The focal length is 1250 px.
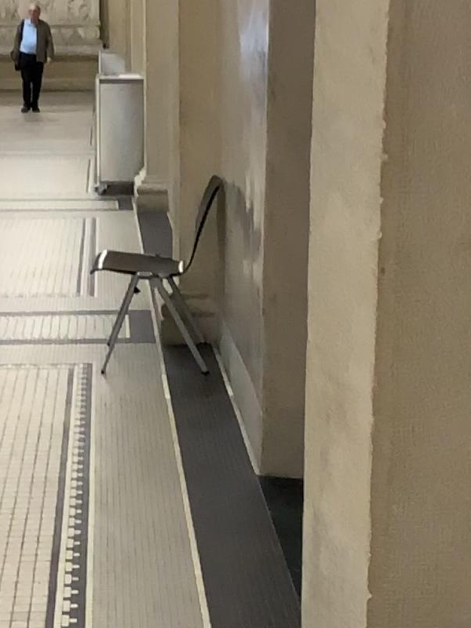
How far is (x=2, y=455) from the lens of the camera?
4.32 meters

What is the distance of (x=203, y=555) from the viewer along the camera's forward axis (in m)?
3.59

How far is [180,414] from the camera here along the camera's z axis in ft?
15.6

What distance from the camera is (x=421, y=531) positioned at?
5.60 ft

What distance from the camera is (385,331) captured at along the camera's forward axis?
162cm

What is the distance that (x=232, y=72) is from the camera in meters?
4.52

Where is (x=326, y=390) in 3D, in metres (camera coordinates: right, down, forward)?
(0.14, 0.12, 1.93)

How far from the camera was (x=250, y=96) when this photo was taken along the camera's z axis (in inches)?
169

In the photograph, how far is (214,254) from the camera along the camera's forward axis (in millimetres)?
4820

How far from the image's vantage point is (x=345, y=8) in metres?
1.81
